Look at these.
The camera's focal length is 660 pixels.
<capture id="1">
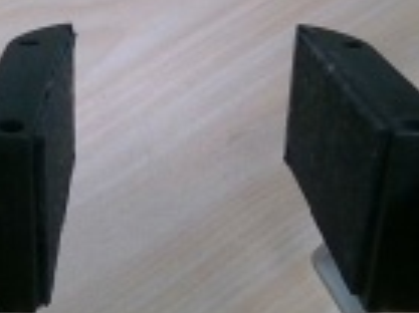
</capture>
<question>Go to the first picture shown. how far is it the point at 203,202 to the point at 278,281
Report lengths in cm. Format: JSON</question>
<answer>{"result_cm": 3.3}</answer>
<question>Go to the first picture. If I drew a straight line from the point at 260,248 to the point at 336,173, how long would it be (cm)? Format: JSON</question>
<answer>{"result_cm": 11.6}</answer>
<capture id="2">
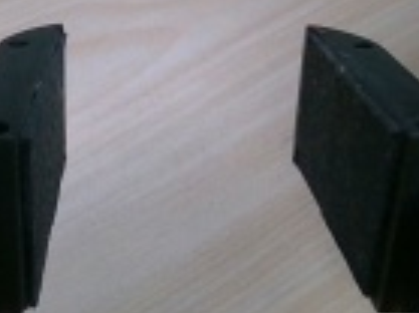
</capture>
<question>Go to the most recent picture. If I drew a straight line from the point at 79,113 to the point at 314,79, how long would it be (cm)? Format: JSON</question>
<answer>{"result_cm": 12.2}</answer>
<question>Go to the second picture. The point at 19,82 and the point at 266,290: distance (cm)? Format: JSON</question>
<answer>{"result_cm": 13.3}</answer>
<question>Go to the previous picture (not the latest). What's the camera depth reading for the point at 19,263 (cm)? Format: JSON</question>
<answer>{"result_cm": 8.4}</answer>
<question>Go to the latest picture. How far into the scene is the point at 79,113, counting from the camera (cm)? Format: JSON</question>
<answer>{"result_cm": 22.0}</answer>
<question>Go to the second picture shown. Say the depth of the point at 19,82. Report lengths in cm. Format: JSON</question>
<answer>{"result_cm": 9.0}</answer>
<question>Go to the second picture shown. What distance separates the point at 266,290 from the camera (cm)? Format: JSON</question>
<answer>{"result_cm": 20.5}</answer>
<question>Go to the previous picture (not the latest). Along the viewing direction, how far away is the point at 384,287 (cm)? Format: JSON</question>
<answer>{"result_cm": 9.3}</answer>
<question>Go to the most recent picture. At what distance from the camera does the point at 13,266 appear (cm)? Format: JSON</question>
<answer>{"result_cm": 8.4}</answer>
